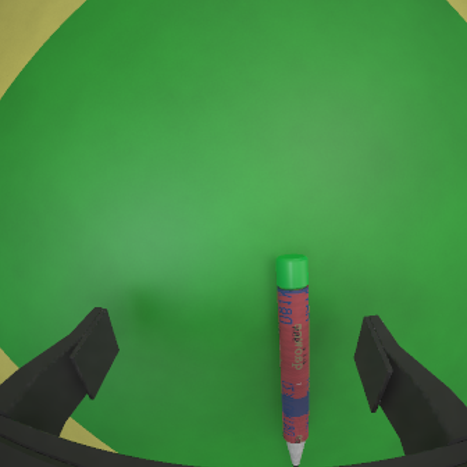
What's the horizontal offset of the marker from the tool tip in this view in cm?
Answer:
2.3 cm to the right, approximately.
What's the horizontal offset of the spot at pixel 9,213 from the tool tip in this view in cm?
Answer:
11.2 cm to the left, approximately.
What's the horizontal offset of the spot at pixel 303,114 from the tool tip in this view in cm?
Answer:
2.8 cm to the right, approximately.
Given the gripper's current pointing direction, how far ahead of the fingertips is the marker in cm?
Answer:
About 0.9 cm.
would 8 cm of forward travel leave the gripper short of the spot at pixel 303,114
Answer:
no
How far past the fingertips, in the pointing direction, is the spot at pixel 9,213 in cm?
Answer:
2.7 cm.
